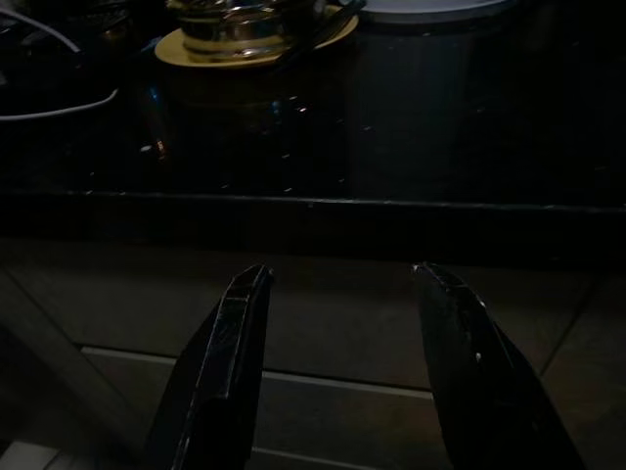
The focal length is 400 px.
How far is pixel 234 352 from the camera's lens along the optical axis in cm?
7.4

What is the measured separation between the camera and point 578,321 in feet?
0.90

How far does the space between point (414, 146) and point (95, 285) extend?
314 millimetres

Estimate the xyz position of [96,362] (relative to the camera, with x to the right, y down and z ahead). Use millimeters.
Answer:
(-278, 167, 501)

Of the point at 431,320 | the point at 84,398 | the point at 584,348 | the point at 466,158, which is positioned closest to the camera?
the point at 431,320

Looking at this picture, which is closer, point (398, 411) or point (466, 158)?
point (466, 158)

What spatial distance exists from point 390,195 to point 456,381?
0.14 metres

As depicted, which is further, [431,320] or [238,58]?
[238,58]

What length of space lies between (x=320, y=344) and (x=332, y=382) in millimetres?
70

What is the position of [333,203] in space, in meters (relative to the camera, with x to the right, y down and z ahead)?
(0.009, -0.015, 0.216)

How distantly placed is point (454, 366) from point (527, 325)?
9.65 inches

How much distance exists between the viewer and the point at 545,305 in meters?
0.27

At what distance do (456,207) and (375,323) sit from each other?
0.485 ft

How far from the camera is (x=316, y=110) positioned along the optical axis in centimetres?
31.0

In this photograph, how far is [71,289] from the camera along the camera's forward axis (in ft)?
1.27

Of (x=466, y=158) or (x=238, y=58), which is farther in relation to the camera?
(x=238, y=58)

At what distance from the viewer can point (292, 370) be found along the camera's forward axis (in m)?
0.40

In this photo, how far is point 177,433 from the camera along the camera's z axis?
0.06 m

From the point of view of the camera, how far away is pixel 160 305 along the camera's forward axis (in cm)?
37.2

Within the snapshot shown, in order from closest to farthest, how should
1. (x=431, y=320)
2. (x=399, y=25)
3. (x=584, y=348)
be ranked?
(x=431, y=320) → (x=584, y=348) → (x=399, y=25)

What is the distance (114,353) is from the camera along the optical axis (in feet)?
1.55

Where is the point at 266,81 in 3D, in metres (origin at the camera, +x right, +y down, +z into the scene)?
(-0.045, -0.138, 0.368)

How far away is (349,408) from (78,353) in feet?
1.12
